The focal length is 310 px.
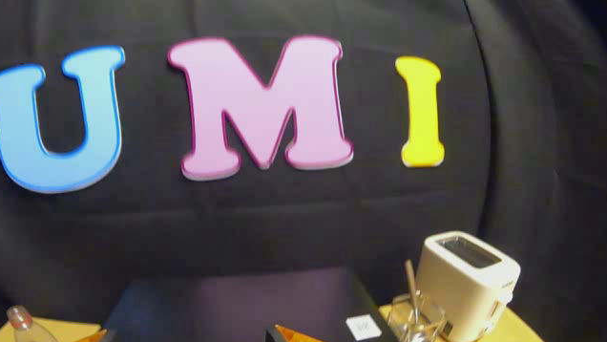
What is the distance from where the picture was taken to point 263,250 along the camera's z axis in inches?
24.28

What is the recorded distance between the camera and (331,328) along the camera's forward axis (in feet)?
1.022

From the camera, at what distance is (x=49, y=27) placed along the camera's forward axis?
0.404 m

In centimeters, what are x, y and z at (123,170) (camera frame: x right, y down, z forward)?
(-33.2, -0.5, 50.5)

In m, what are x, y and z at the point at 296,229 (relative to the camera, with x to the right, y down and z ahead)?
(-0.012, 0.138, 0.632)

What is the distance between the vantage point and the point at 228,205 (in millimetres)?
579

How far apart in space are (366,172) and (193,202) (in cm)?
37.1

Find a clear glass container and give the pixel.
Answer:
(417,321)

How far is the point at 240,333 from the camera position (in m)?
0.295

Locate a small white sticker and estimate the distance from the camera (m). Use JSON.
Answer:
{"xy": [364, 327], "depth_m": 0.311}

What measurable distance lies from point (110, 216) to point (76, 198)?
83 mm

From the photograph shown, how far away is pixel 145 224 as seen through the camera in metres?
0.530

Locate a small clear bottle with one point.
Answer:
[31,332]

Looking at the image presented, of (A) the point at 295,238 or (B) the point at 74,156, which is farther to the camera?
(A) the point at 295,238

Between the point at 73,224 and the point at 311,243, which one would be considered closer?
the point at 73,224

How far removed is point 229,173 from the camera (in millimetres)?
570

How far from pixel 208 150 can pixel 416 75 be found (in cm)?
55.0

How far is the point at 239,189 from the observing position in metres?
0.582

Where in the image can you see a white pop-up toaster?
[469, 286]

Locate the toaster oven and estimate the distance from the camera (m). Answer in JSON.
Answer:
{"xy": [234, 328], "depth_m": 0.305}

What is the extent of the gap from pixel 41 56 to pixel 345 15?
66.9 cm
